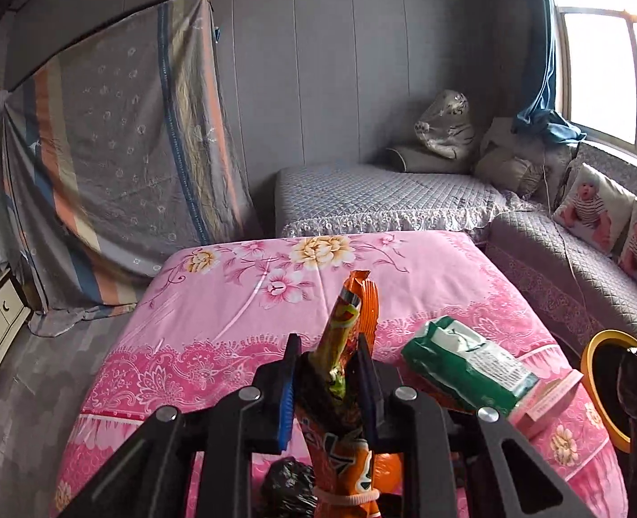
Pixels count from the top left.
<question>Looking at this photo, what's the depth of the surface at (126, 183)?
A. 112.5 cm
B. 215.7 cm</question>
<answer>A</answer>
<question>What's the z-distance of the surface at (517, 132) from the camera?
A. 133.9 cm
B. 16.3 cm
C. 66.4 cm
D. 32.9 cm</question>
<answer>A</answer>
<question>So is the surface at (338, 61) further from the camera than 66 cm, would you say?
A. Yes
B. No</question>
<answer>A</answer>
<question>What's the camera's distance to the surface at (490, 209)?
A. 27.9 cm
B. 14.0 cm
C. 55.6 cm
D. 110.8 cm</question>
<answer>D</answer>
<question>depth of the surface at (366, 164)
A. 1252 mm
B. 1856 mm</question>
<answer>B</answer>
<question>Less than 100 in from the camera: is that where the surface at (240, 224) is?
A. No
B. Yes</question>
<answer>B</answer>
